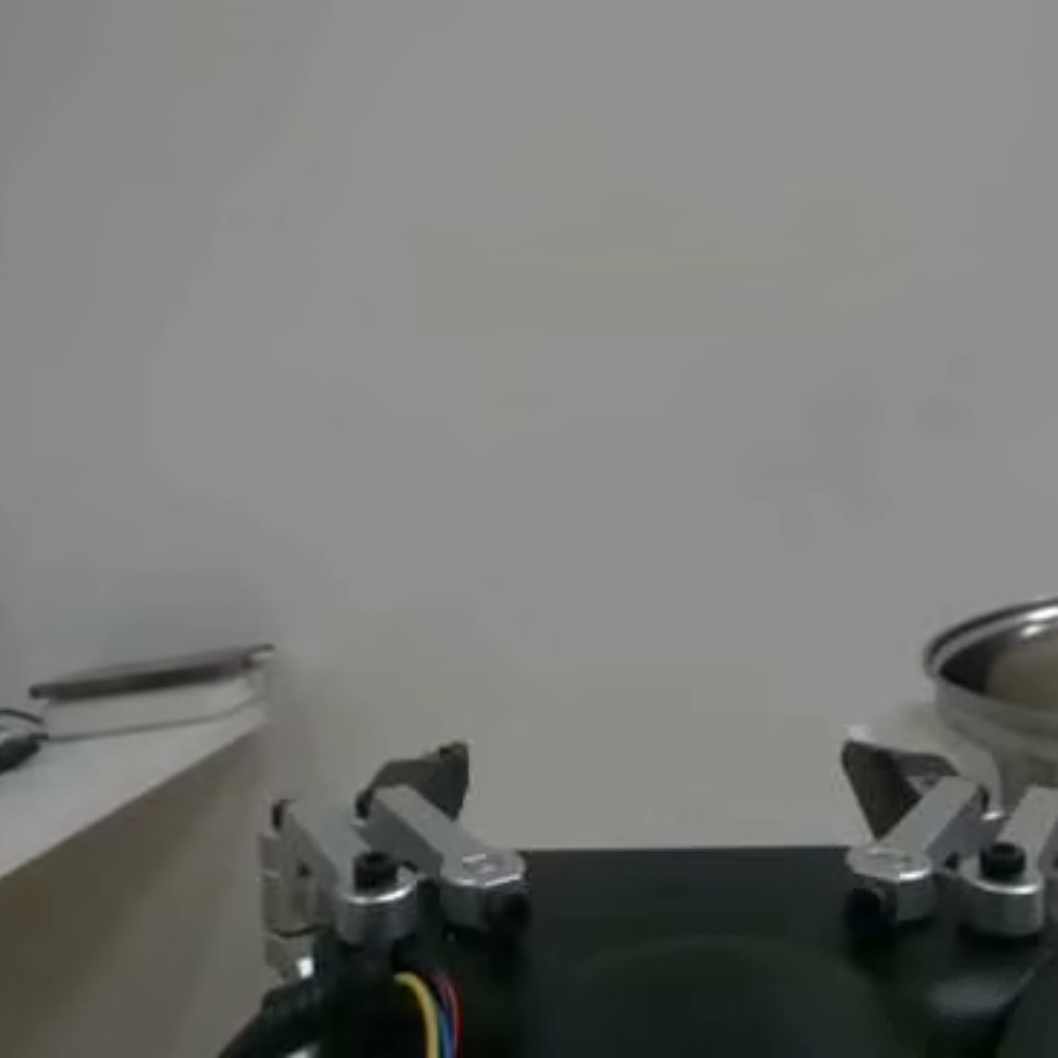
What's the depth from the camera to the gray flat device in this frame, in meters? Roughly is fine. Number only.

0.65

